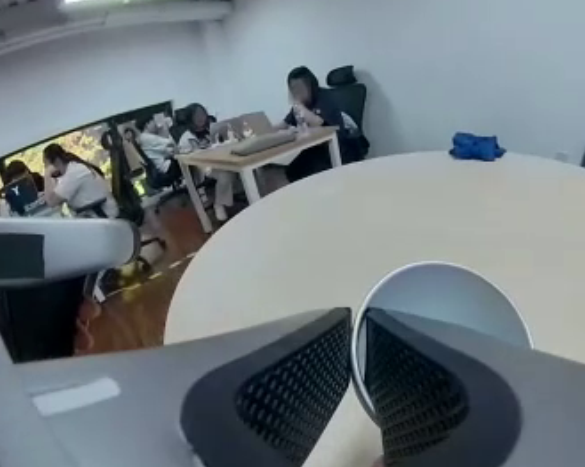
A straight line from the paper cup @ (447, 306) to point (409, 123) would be 6.6 feet long.
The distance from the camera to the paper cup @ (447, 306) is 0.4 feet.
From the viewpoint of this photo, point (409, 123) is 5.8 feet away.
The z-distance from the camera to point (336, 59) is 6.4 feet.
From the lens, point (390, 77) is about 5.5 feet away.
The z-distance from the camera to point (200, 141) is 6.8 feet.
